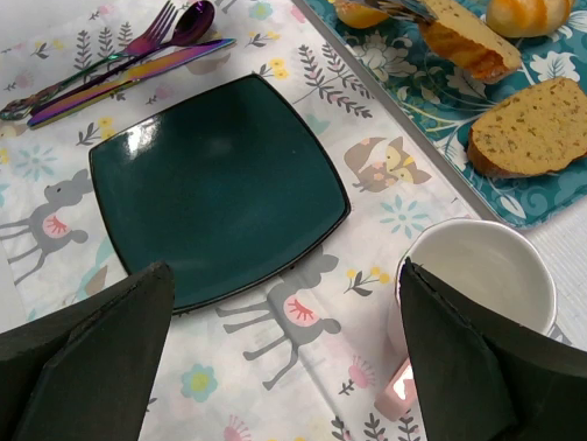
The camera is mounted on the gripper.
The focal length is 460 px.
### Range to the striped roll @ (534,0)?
40.9 cm

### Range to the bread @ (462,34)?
35.6 cm

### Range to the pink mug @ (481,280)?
25.4 cm

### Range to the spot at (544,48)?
43.5 cm

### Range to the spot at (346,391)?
32.1 cm

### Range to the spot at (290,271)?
36.2 cm

